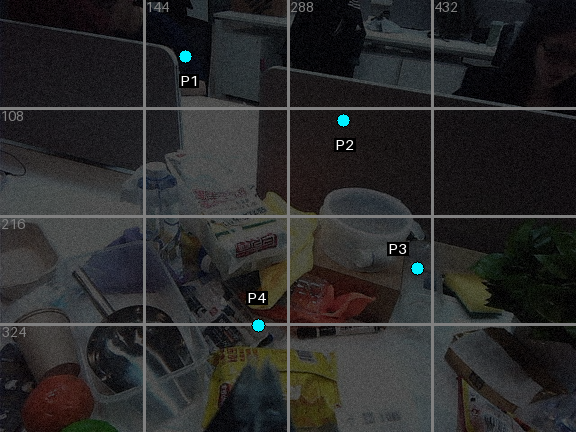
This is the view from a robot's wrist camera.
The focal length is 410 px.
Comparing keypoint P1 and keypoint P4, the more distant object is keypoint P1.
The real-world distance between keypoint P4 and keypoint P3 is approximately 12 inches.
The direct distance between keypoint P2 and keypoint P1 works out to 44 inches.
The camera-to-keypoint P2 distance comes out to 32 inches.
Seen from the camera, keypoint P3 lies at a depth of 30 inches.
